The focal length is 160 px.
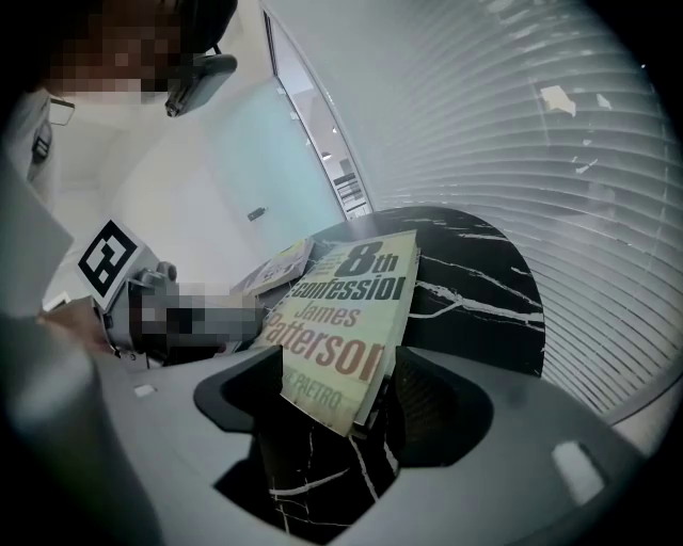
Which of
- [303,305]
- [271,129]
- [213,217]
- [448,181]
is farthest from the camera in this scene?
[213,217]

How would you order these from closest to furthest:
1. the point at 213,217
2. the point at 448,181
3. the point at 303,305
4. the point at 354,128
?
the point at 303,305
the point at 448,181
the point at 354,128
the point at 213,217

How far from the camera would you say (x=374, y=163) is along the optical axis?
1.945 feet

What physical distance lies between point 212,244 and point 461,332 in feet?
7.019

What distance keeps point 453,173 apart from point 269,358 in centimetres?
46.0

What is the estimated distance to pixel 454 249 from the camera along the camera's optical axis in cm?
20.9

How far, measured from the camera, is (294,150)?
136.7cm

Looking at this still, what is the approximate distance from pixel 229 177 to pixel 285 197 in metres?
0.633

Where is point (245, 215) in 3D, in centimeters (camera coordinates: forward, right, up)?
(150.3, -100.0, 57.7)

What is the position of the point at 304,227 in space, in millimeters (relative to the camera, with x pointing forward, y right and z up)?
(1680, -396, 465)

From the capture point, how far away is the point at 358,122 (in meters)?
0.503

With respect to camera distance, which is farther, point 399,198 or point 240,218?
point 240,218

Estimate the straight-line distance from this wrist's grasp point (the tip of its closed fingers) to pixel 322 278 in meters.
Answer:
0.080

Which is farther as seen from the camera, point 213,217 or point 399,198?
point 213,217

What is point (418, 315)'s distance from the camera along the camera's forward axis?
0.152m

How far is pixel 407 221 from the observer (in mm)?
375

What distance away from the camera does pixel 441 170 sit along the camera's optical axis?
324 mm

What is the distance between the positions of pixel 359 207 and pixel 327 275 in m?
2.066

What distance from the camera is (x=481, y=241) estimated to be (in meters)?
0.190

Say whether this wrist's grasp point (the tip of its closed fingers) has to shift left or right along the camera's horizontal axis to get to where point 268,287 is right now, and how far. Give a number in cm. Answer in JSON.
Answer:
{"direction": "left", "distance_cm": 17.5}

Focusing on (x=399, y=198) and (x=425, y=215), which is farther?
(x=399, y=198)

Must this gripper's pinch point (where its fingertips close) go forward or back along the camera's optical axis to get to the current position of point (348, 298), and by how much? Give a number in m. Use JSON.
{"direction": "forward", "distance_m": 0.028}

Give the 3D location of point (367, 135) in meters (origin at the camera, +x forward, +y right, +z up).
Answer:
(0.511, 0.100, 0.519)

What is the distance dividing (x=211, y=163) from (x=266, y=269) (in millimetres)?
1706

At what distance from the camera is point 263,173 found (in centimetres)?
138.5

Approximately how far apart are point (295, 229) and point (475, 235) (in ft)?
5.465

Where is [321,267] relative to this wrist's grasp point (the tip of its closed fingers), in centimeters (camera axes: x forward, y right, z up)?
(9.2, -1.8, 5.8)
